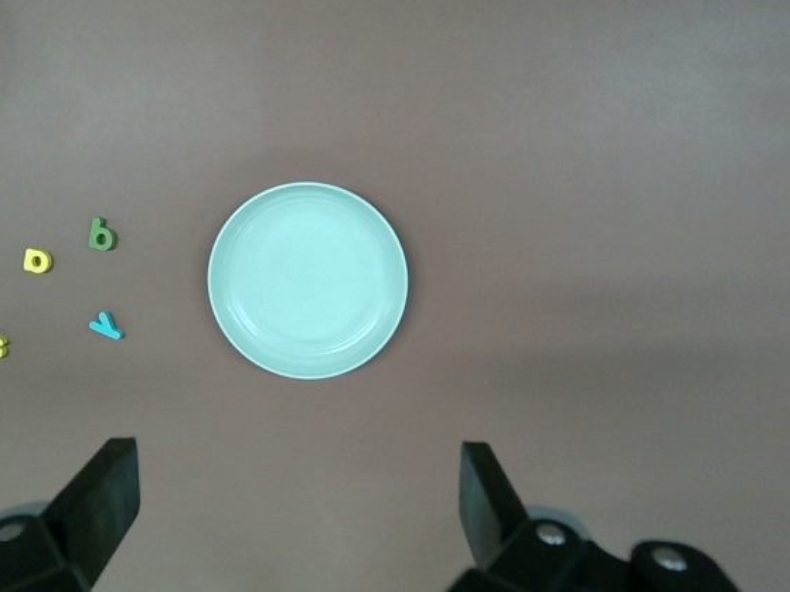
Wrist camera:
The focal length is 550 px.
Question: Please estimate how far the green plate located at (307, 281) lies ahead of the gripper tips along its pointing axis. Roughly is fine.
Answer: About 0.40 meters

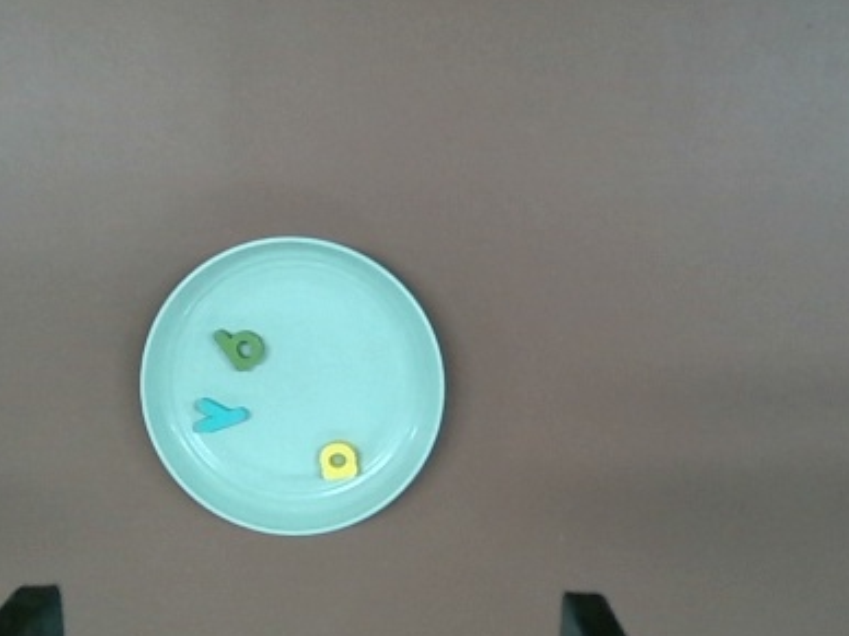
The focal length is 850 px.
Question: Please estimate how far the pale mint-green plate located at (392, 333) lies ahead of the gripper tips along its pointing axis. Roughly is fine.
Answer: About 0.40 meters

